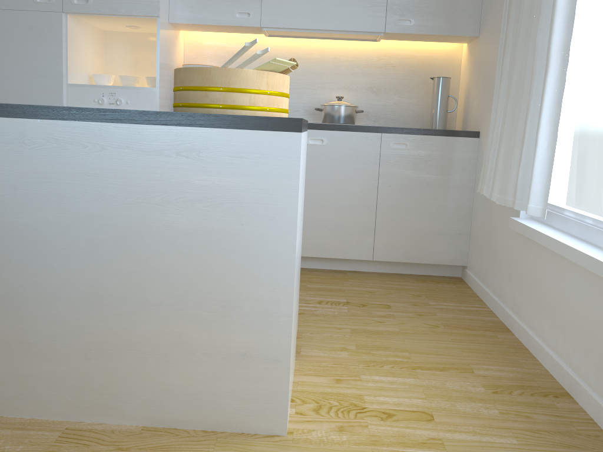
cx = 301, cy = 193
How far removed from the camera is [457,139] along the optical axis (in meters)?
3.21

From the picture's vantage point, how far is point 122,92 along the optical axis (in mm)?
3274

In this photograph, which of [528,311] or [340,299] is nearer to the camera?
[528,311]

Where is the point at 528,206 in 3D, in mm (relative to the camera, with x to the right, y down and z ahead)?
(929, 54, 2134)

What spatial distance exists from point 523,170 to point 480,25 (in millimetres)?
1496

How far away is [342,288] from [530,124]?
1.40 m

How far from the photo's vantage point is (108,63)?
3812 mm

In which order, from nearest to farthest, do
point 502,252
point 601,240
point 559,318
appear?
1. point 601,240
2. point 559,318
3. point 502,252

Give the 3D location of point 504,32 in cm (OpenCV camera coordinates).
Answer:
(105, -82, 268)

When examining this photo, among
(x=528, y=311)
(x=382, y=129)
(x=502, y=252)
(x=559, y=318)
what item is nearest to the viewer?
(x=559, y=318)

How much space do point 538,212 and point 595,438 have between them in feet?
2.75

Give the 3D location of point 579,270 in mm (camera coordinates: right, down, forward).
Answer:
(1020, 284, 1915)

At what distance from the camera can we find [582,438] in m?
1.64

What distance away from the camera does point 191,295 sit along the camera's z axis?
5.01ft

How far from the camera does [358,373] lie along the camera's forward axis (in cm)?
200

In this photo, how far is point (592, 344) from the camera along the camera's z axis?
1.80 meters

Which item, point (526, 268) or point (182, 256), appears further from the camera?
point (526, 268)

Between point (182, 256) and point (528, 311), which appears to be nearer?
point (182, 256)

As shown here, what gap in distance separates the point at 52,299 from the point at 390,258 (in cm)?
221

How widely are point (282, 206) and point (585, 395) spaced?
1.28 m

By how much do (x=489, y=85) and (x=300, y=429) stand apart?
228cm

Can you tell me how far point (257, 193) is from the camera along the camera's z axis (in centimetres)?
148

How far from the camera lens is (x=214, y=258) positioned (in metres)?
1.51
